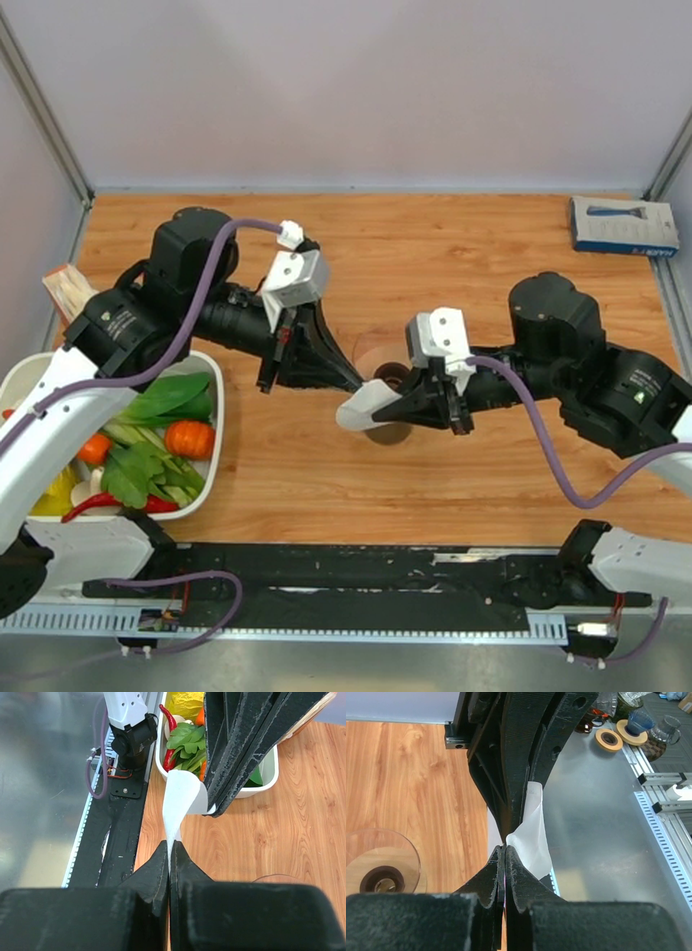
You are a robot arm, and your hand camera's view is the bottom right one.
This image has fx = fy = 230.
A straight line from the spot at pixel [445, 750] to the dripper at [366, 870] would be 42.1 cm long.
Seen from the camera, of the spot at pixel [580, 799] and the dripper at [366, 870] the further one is the spot at pixel [580, 799].
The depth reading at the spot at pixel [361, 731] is 60.7 cm.
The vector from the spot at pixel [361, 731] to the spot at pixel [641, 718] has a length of 89.8 cm.
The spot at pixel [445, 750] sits 64.8 cm from the camera.
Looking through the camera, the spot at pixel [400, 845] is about 31.8 cm away.
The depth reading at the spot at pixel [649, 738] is 111.5 cm.
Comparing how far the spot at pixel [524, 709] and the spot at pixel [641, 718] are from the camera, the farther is the spot at pixel [641, 718].
